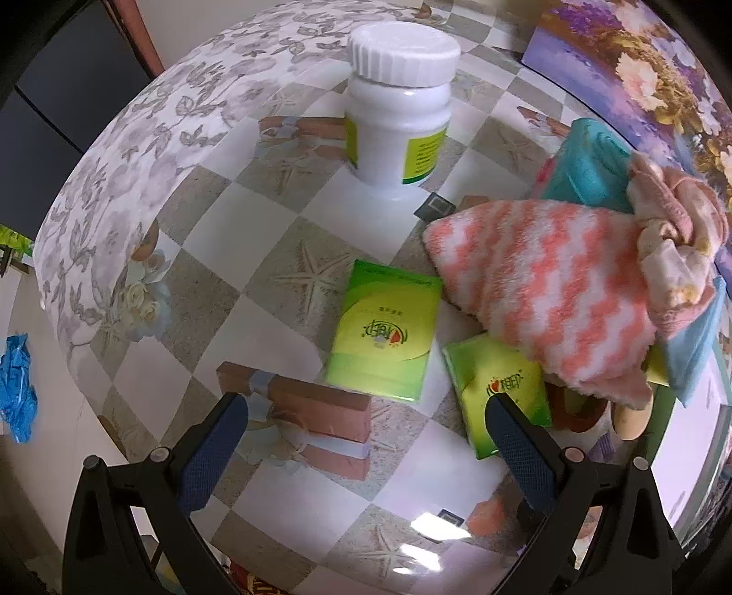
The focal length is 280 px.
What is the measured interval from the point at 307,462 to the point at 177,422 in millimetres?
93

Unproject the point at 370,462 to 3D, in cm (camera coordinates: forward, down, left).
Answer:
(14.2, 8.3, -0.3)

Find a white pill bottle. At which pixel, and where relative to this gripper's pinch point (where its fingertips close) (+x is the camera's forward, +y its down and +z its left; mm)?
(398, 100), offset (-33, -130, -15)

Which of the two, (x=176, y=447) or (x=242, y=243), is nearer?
(x=176, y=447)

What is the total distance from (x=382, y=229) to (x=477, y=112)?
0.159 m

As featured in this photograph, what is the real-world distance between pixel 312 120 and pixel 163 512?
25.2 cm

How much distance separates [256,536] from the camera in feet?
0.431

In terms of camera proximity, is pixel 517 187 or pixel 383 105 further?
pixel 517 187

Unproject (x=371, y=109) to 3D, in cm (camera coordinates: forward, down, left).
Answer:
(10.6, -9.6, -0.3)

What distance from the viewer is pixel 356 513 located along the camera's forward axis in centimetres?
13.6

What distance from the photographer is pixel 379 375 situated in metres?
0.128

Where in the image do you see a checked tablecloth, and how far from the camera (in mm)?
[293,219], 169 mm

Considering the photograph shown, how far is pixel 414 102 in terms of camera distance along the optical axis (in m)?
0.098

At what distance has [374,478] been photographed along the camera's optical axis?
0.460 feet

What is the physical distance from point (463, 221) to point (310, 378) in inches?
4.87

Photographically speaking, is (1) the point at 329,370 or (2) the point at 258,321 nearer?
(1) the point at 329,370

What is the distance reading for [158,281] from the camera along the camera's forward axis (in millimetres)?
163

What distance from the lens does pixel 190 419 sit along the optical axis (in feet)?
0.481

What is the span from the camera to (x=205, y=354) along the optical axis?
0.505 feet

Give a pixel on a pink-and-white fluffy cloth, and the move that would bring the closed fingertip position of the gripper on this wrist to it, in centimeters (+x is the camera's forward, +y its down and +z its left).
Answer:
[549, 293], offset (-2.9, -4.4, -8.0)
